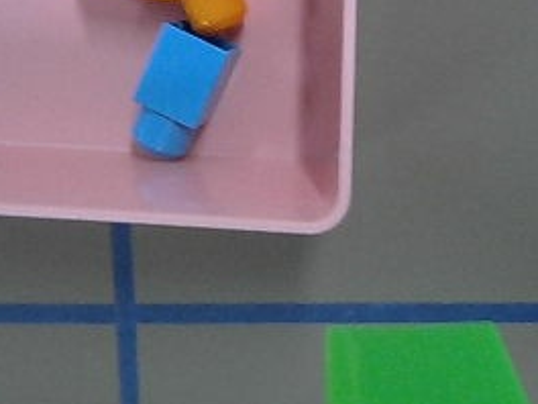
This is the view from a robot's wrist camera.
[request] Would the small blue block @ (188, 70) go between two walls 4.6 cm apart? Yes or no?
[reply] Yes
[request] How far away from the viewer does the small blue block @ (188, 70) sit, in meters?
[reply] About 0.414 m
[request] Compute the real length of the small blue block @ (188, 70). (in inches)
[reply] About 2.2 in
